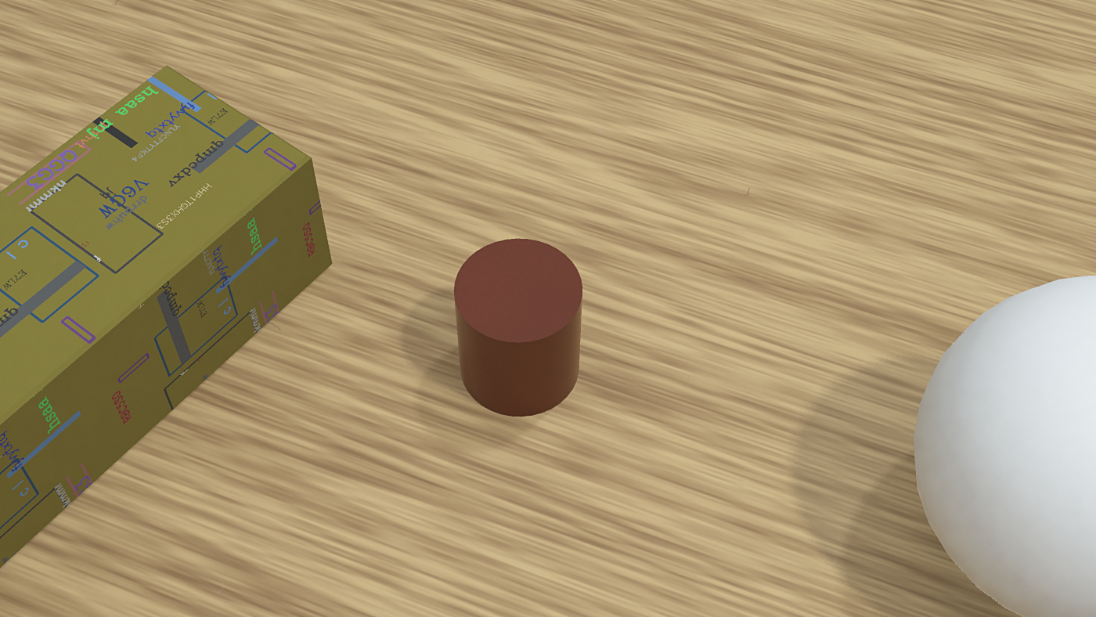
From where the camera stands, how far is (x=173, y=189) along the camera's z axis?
0.29 metres

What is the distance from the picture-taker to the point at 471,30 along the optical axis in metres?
0.38

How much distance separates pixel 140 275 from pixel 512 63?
0.417 feet

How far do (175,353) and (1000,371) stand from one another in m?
0.16

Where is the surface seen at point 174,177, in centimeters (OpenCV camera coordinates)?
(-7.8, -2.7, 29.6)

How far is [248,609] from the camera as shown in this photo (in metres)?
0.28

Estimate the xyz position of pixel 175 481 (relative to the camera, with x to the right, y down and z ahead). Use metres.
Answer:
(-0.078, 0.036, 0.298)

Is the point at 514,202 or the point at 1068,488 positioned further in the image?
the point at 514,202

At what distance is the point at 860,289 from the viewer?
328 mm

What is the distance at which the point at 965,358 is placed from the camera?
0.26 m

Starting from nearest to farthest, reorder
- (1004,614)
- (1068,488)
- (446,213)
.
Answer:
1. (1068,488)
2. (1004,614)
3. (446,213)

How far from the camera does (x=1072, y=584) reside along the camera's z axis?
0.793ft

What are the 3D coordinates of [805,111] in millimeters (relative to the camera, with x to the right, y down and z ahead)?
(65, -50, 361)

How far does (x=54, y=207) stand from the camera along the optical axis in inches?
11.47

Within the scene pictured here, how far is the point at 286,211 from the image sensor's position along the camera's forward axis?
0.30 meters

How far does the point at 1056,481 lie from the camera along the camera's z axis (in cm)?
23.7

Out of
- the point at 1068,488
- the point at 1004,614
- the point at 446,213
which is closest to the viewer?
the point at 1068,488

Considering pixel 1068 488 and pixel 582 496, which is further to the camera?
pixel 582 496

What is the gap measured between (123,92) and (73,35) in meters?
0.03

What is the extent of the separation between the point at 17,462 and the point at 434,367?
8.9 cm

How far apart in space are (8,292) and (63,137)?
0.283 ft

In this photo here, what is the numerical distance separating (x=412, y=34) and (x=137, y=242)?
0.385 feet

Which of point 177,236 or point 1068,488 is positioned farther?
point 177,236
